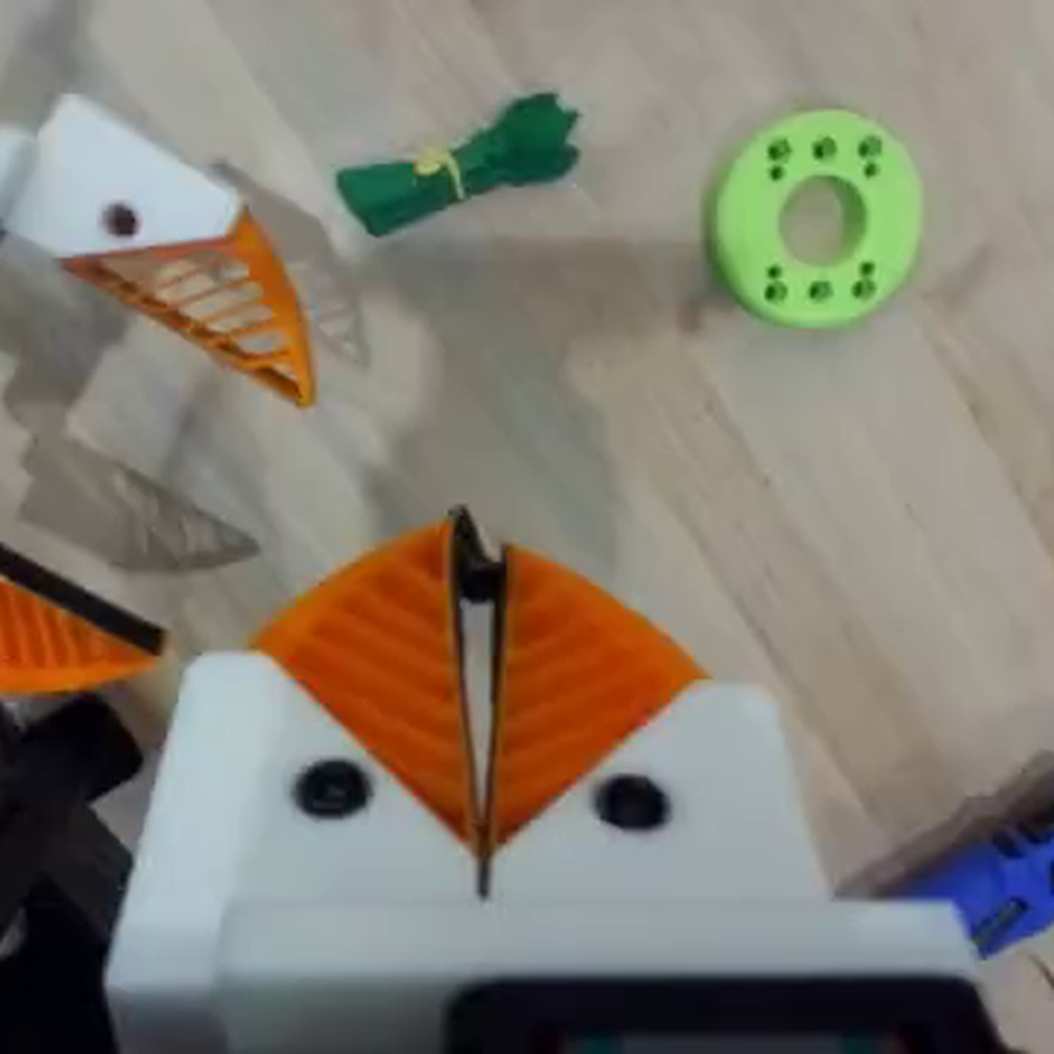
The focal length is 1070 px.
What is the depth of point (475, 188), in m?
0.443
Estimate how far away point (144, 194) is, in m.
0.280
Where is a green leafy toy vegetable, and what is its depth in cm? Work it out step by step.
Location: (461, 162)
Edges: (344, 203), (574, 126)
Size in the image = sqrt((574 - 344)**2 + (203 - 126)**2) = 243 px
Actual size ~ 9.7 cm
Distance from the camera = focal length * actual size / size in the image = 1070 * 9.7 / 243 = 42.7 cm
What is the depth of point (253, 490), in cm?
48.6
